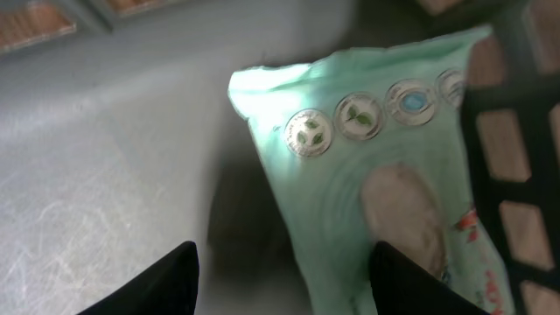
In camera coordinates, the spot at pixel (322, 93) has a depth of 0.090 meters.
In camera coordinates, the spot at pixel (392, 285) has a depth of 0.071 meters.
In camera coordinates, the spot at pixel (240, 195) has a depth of 0.103 meters.
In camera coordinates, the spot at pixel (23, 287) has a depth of 0.095 meters.
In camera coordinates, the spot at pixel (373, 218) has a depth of 0.091 meters.
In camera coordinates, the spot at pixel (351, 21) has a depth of 0.102 meters.
